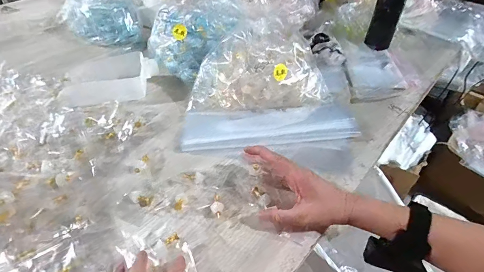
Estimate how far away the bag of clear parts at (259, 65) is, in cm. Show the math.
Edge pixels: (188, 104), (330, 94)
Real span ≈ 27.3 cm
Span in pixels = √((330 − 188)² + (104 − 94)²) = 142 px
Focal length ≈ 300 px
Distance = focal length × real span ÷ span in pixels = 300 × 27.3 ÷ 142 = 57.7 cm
